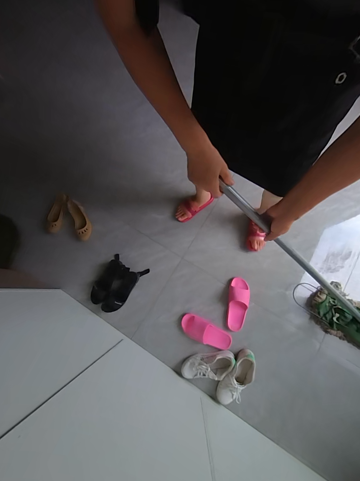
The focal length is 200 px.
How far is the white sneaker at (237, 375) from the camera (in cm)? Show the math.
Edges: (252, 352), (220, 404)
Real size parallel to the image plane ≈ 27.4 cm
Apparent size = sqrt((252 - 220)^2 + (404 - 352)^2) = 61 px
Distance = focal length * real size / apparent size = 200 * 27.4 / 61 = 89.8 cm
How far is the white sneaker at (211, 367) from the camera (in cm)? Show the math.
Edges: (181, 365), (234, 365)
Real size parallel to the image plane ≈ 24.2 cm
Apparent size = 234 - 181 = 53 px
Distance = focal length * real size / apparent size = 200 * 24.2 / 53 = 91.3 cm
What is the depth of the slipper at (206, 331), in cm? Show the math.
Edges: (181, 320), (230, 345)
Real size parallel to the image plane ≈ 26.8 cm
Apparent size = sqrt((230 - 181)^2 + (345 - 320)^2) = 55 px
Distance = focal length * real size / apparent size = 200 * 26.8 / 55 = 97.5 cm
